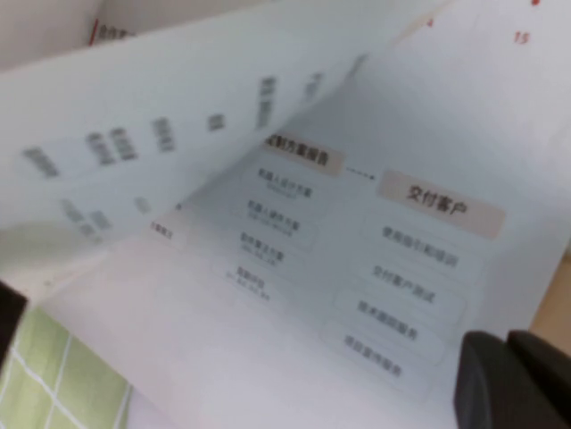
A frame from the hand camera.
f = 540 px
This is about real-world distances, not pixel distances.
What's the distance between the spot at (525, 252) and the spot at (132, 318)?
About 15.3 centimeters
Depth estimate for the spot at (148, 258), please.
About 21.6 centimeters
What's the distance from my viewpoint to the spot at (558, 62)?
About 12.9 centimeters
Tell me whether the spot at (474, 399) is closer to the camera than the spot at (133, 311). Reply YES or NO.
YES
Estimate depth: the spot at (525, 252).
About 13.0 centimeters
